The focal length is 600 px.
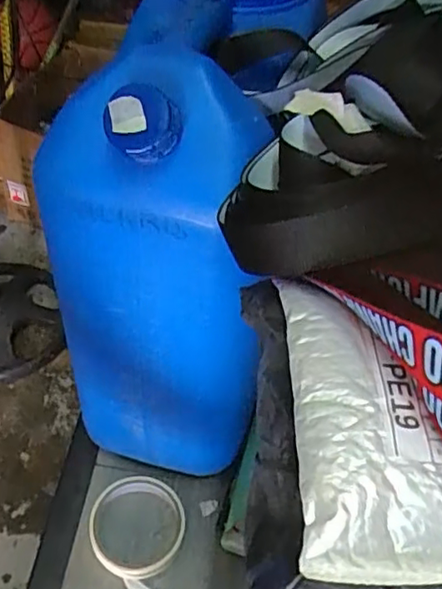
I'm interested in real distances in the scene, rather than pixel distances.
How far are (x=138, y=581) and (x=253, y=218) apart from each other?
0.407m

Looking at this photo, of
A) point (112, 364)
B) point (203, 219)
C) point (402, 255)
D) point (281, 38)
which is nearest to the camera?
point (402, 255)

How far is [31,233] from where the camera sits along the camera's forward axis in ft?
6.615

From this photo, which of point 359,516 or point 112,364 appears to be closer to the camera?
point 359,516

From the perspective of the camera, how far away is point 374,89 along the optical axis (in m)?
0.305

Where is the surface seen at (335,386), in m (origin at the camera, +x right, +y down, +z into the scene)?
(0.045, 0.036, 0.240)

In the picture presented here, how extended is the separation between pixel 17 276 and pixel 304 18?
4.984ft

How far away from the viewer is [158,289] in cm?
40.9

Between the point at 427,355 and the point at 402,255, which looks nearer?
the point at 427,355

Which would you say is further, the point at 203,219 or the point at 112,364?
the point at 112,364

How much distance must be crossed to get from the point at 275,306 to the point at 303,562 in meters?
0.129

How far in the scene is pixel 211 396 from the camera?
484 mm

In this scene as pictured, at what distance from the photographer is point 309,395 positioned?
0.792 feet

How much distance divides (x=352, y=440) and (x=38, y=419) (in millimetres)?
1456

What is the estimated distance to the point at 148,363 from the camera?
47.5 cm

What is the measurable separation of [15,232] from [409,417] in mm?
1937

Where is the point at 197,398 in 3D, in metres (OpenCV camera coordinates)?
(-0.019, 0.084, 0.489)

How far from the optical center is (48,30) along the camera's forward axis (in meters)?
1.896

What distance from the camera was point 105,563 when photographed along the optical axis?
560mm

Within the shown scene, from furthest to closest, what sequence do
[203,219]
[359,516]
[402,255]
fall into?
[203,219] → [402,255] → [359,516]

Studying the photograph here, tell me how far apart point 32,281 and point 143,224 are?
5.145 ft

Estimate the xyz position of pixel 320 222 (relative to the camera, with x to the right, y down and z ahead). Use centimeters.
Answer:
(4.5, -3.3, 27.5)

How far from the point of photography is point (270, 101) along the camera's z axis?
38.9 centimetres
